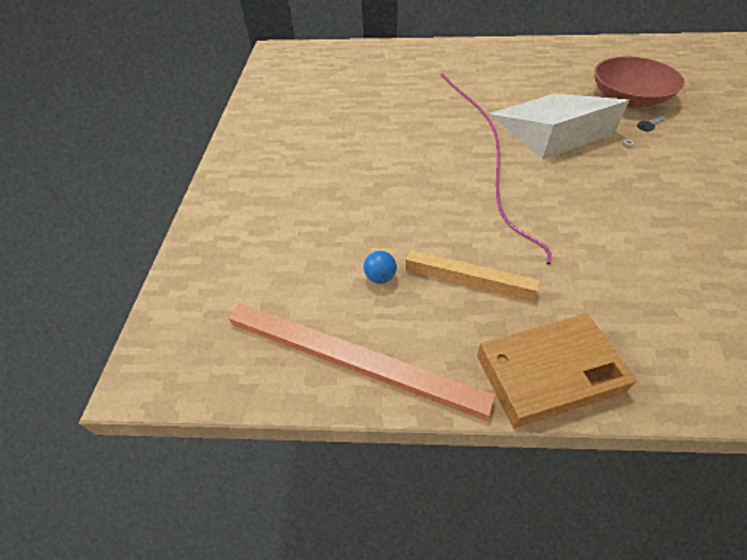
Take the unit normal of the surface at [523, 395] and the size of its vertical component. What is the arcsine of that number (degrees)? About 90 degrees
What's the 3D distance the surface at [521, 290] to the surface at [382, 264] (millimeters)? About 129 mm
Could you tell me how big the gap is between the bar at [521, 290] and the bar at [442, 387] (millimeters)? About 101 mm
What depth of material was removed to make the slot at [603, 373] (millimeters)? About 15 mm
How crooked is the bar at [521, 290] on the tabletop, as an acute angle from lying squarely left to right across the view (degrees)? About 20 degrees
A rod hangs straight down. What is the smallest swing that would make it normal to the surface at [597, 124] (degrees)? About 90 degrees
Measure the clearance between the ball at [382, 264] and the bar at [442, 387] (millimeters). About 68 mm
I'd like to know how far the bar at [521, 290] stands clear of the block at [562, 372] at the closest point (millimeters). About 36 mm
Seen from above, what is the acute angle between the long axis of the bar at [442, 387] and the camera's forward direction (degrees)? About 65 degrees
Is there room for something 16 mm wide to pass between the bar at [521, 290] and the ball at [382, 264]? Nope
